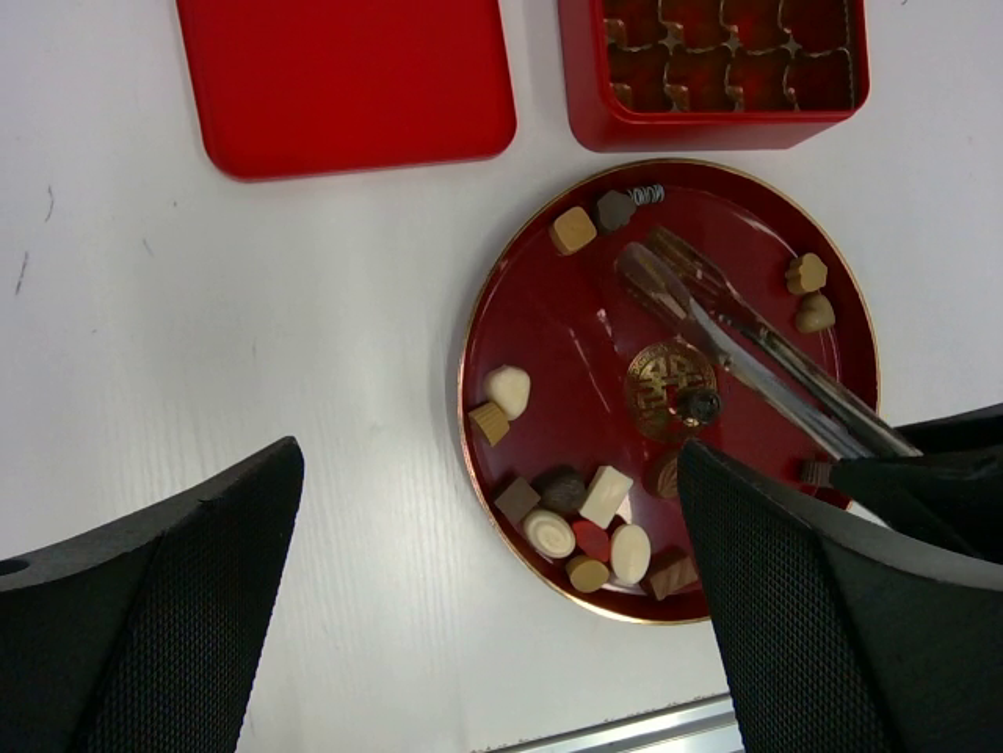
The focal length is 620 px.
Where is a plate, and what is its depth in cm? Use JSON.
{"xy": [555, 317], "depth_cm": 39.9}
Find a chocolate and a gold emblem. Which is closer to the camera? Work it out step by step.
Chocolate: at (521, 498), depth ≈ 37.8 cm
Gold emblem: at (669, 367), depth ≈ 41.8 cm
Compare the depths: 37.8 < 41.8
Closer: chocolate
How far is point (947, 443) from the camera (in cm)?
26.5
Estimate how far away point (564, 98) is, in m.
0.402
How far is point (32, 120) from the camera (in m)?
0.333
